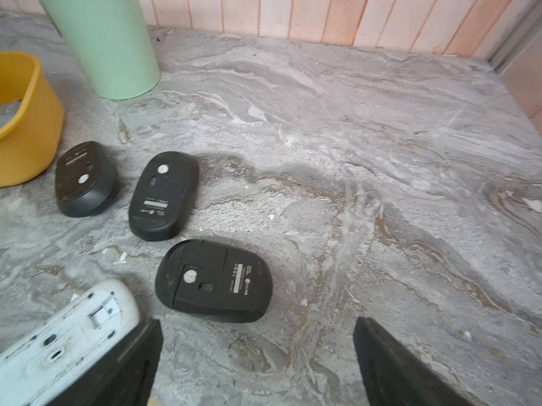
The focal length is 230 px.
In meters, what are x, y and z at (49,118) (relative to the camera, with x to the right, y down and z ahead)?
(-0.269, -0.096, 0.260)

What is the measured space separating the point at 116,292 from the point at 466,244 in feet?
1.14

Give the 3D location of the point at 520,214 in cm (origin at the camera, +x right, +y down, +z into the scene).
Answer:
(29.3, 1.2, 28.4)

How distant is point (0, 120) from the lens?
0.773ft

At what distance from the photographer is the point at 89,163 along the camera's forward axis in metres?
0.23

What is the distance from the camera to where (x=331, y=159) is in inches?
11.99

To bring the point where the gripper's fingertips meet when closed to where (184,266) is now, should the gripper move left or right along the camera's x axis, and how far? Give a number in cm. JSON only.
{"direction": "left", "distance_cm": 6.9}

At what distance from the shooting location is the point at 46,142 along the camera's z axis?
25.1 cm

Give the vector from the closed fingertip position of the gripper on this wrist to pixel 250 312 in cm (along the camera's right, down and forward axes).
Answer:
(-1.2, 3.1, 8.5)

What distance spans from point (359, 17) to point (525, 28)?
28.8cm

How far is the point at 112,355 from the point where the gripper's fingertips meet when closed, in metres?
0.05

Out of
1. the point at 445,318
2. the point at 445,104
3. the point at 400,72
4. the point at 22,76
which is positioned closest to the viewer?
the point at 445,318

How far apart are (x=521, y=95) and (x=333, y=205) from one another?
1.565 ft

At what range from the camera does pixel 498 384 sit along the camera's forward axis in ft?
0.64

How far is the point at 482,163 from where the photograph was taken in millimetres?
322

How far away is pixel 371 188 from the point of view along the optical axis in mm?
285

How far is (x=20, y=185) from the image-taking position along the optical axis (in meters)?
0.25

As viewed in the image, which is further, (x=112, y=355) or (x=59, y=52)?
(x=59, y=52)

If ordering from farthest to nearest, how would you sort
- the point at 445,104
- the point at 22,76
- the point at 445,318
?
the point at 445,104
the point at 22,76
the point at 445,318

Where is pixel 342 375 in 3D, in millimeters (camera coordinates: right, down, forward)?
(57, 129, 188)

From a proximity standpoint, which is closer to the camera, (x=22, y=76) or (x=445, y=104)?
(x=22, y=76)

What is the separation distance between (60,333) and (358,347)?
0.21m

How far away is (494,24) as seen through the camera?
45.0 cm

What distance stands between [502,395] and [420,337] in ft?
0.21

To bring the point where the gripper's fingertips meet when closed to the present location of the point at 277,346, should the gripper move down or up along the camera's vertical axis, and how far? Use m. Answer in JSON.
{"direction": "down", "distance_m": 0.064}

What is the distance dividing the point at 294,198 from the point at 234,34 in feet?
1.26

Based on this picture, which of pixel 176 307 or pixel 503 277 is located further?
pixel 503 277
